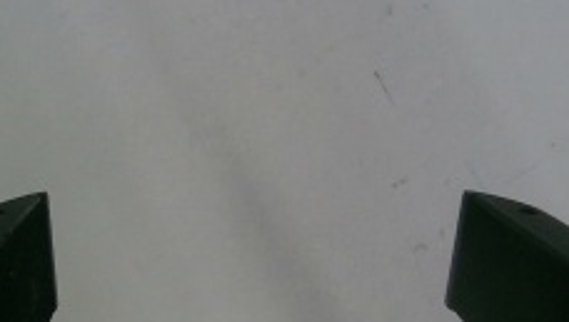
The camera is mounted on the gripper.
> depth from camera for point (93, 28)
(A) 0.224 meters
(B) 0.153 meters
A
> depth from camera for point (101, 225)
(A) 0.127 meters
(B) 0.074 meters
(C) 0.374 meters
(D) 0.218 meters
D
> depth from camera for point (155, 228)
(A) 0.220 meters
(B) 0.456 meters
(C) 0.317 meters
A
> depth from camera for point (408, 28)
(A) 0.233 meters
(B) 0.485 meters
A
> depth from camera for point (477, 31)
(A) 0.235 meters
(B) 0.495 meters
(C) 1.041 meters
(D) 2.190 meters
A
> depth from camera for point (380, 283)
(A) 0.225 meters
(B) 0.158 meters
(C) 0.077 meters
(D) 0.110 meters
A
